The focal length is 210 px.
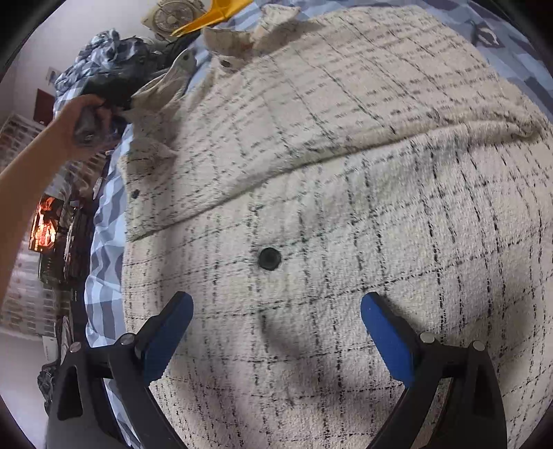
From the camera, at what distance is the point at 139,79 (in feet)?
2.827
